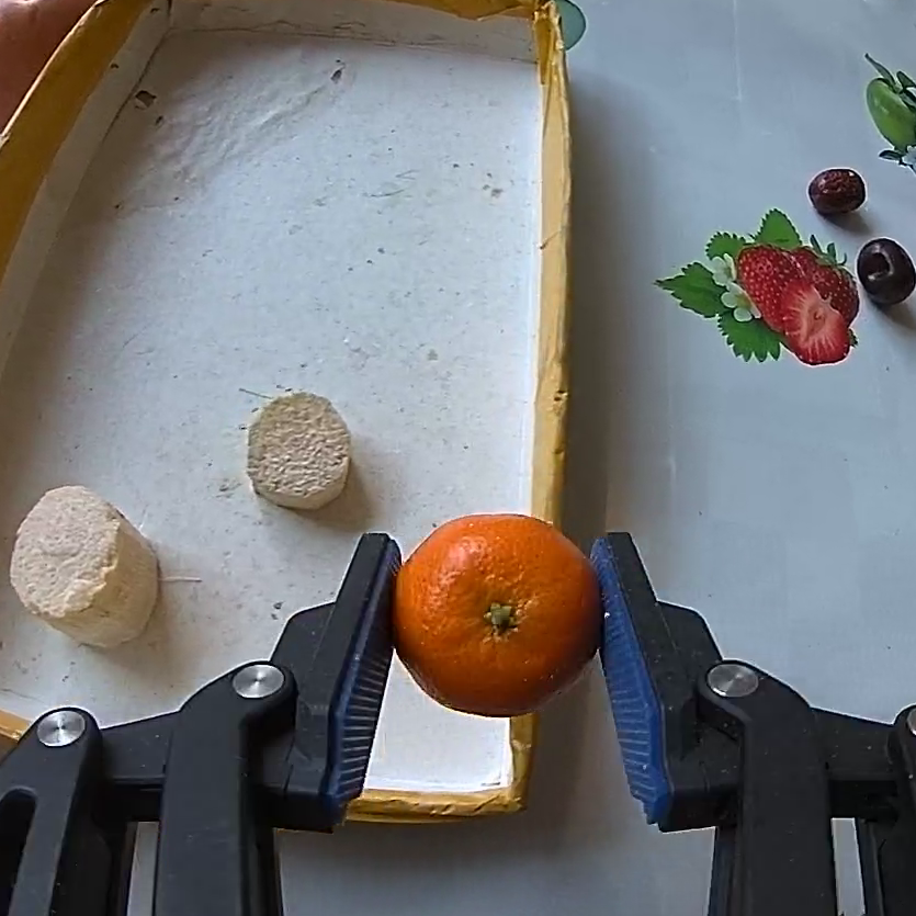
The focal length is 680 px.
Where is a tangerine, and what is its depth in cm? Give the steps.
Pixel: (499, 597)
Edges: (393, 615), (600, 615)
Span in the image = 600 - 393 = 207 px
True span ~ 3.3 cm
Depth = focal length * true span / span in the image = 680 * 3.3 / 207 = 10.8 cm
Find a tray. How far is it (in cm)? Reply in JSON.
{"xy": [273, 171], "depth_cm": 24.1}
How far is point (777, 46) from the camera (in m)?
0.308
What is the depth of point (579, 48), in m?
0.289
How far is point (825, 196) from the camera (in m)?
0.268
